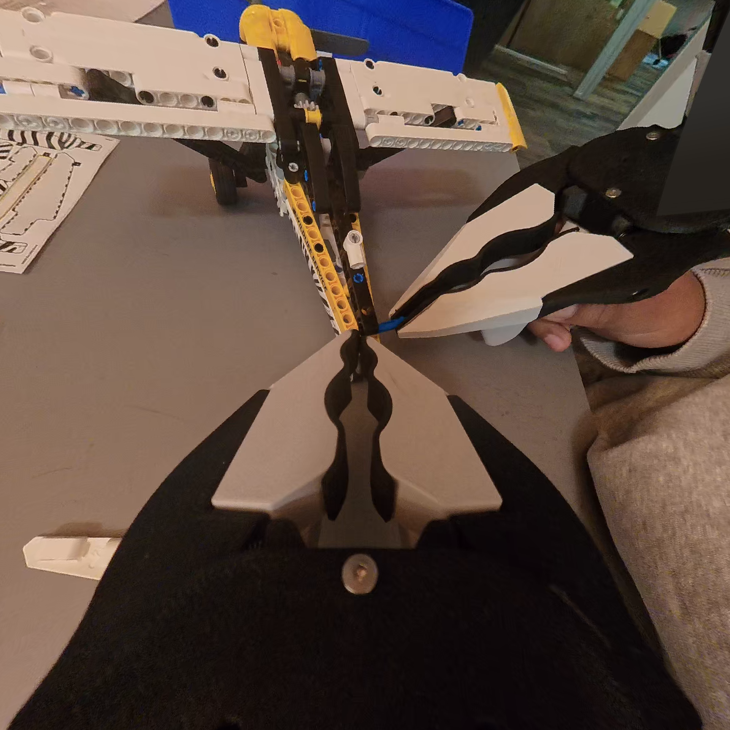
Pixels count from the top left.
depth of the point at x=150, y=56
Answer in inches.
5.2 in.
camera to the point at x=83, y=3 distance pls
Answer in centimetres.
32.2 cm.
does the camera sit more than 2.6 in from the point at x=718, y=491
Yes.
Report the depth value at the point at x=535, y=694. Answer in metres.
0.039 m.
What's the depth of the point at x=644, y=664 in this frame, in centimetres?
4.4 cm.
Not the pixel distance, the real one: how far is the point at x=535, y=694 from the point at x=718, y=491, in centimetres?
16.7 cm.
